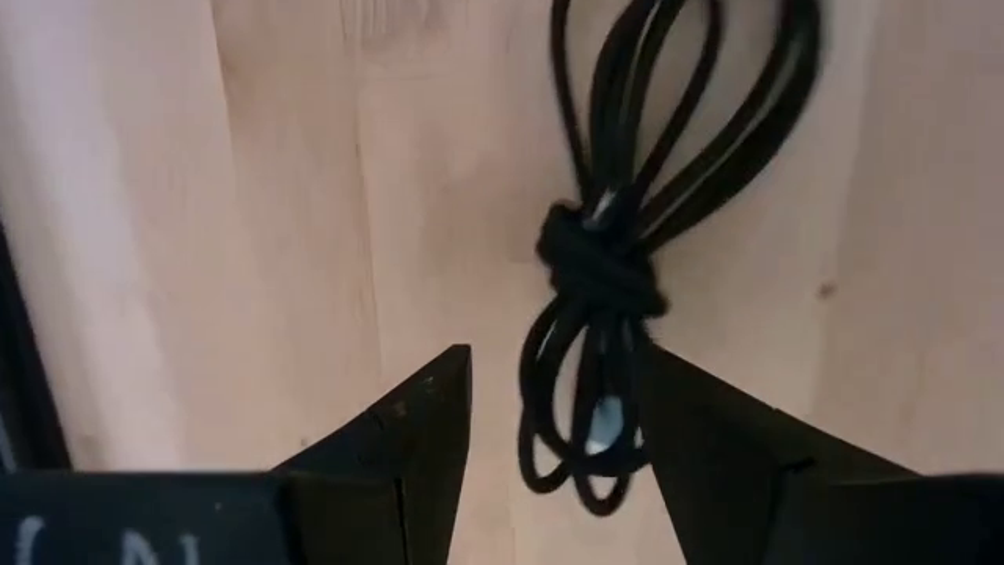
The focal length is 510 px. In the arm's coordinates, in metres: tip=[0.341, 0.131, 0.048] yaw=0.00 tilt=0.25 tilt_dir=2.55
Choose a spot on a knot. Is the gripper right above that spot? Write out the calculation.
Knot: at (604, 269)
Spot straight below the gripper: (564, 341)
Error right in the picture ≈ 0.010 m
Error up in the picture ≈ 0.020 m
Picture right, in the arm's axes = (cos(yaw), sin(yaw)) = (cos(0.00), sin(0.00)) = (1.000, 0.000)
Picture up, in the arm's axes = (-sin(yaw), cos(yaw)) = (0.000, 1.000)
Move = error right × picture right + error up × picture up = 0.010 × (1.000, 0.000) + 0.020 × (0.000, 1.000) = (0.010, 0.020) m
Goal = tip + move = (0.341, 0.131) + (0.010, 0.020) = (0.351, 0.151) m
Length of the move = √(0.010² + 0.020²) = 0.022 m
Lined up (within 0.02 m)? 0.022 ≥ 0.02, so no
